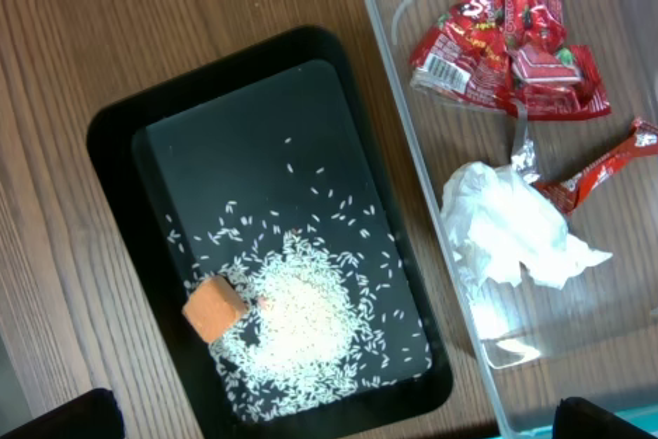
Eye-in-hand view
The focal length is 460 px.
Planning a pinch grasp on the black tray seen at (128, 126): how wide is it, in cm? 19.1 centimetres.
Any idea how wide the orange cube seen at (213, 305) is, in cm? 4.0 centimetres.
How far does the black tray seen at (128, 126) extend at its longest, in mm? 277 millimetres.
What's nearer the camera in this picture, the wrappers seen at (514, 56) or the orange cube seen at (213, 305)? The wrappers.
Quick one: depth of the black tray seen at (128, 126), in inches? 13.0 inches.
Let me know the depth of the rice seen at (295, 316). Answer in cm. 35.0 centimetres.
